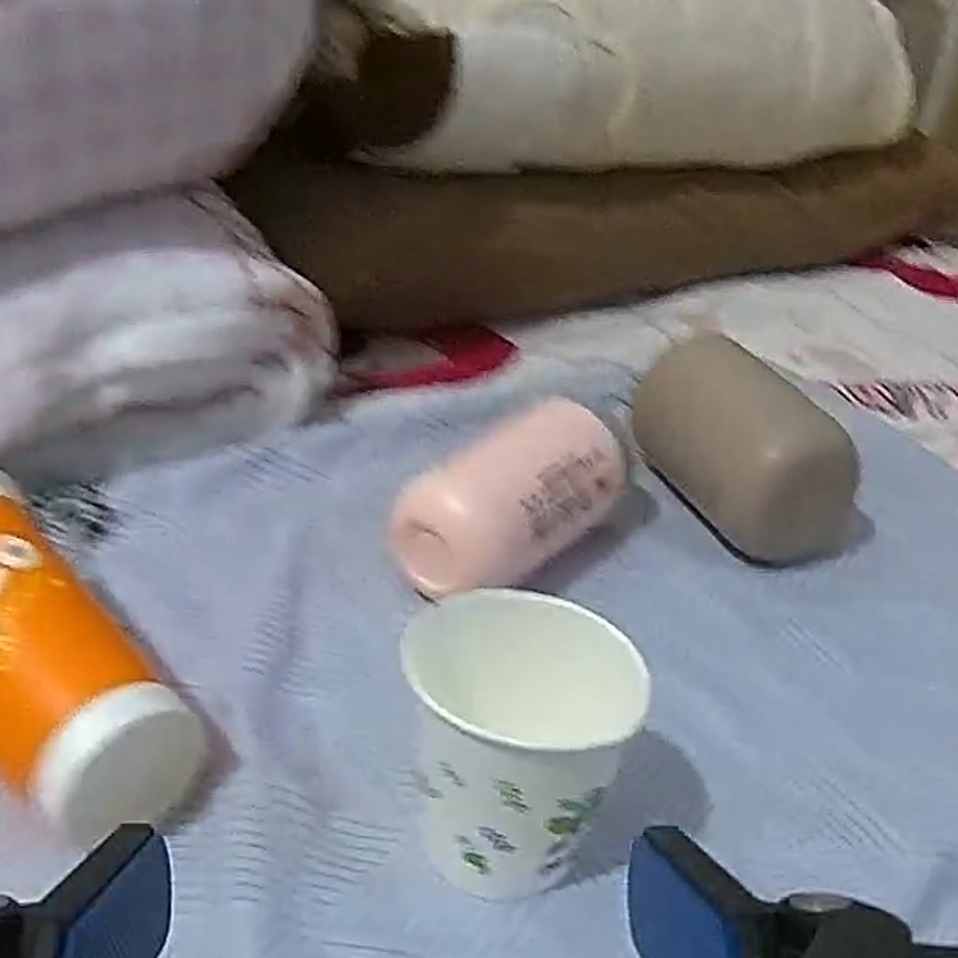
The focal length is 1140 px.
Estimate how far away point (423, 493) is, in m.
0.46
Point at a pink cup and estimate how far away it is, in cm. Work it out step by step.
Pixel: (505, 504)
Edges: (471, 445), (546, 560)
Apparent size = √((546 - 471)² + (560 - 445)²) = 137 px
Real size ≈ 5.7 cm
Distance from the camera = focal length · real size / apparent size = 1140 · 5.7 / 137 = 47.4 cm
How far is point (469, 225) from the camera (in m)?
0.69
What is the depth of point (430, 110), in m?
0.63
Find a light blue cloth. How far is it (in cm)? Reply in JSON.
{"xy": [877, 723], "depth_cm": 42.8}
